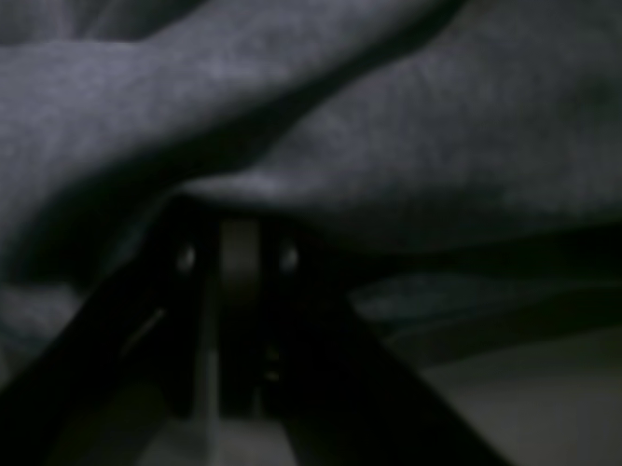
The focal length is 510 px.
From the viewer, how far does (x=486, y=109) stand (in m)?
0.11

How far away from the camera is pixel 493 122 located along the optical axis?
0.11 meters

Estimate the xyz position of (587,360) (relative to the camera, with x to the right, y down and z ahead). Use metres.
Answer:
(0.070, 0.033, 0.142)

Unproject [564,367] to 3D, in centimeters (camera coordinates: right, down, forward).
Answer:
(6.5, 3.5, 14.2)

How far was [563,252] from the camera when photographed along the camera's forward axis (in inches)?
5.03

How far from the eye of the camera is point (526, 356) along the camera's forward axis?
0.14 meters

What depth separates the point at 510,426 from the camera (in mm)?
139

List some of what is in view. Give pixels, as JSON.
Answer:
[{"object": "fabric", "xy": [367, 90]}]

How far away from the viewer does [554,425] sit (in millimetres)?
142

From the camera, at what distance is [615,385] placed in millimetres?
145

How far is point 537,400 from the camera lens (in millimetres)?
141

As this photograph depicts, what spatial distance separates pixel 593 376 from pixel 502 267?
0.05m

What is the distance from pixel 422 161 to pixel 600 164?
0.125ft
